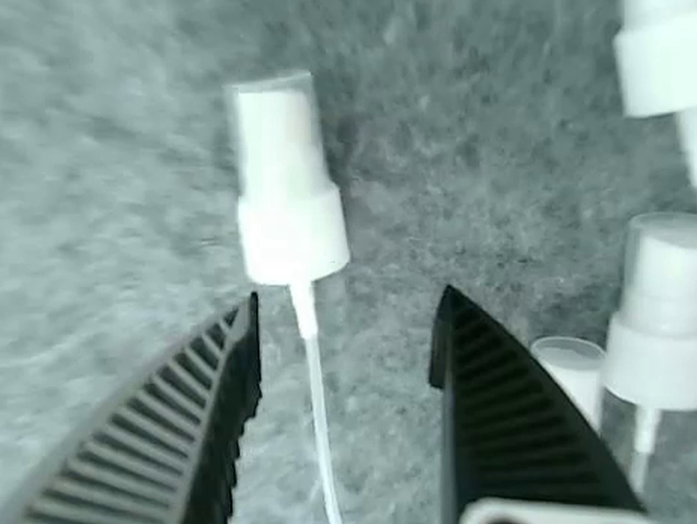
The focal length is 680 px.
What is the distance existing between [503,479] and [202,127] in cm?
10.3

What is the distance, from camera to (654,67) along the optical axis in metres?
0.14

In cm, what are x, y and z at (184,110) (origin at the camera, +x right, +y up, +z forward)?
(-3.7, 3.4, 15.3)

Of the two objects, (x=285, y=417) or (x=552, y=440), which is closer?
(x=552, y=440)

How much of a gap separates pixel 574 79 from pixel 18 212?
133 mm

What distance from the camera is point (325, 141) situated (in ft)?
0.51

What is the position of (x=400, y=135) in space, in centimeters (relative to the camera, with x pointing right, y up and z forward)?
(1.2, 2.9, 15.4)

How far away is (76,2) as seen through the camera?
0.14m

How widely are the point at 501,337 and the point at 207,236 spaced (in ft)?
0.25

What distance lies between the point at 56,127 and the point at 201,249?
43 mm

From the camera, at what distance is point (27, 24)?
145 mm

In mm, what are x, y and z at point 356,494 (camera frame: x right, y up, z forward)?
(2, -66, 194)

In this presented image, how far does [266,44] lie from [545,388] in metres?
0.09

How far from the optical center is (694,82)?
0.13 meters

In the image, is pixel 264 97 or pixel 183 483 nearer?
pixel 183 483

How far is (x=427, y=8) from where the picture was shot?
0.14 m

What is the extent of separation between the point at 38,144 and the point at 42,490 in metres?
0.10

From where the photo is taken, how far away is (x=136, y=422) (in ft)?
0.33

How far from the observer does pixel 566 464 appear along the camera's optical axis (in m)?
0.09

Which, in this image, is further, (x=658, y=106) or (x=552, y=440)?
(x=658, y=106)

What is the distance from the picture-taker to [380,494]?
0.19 meters
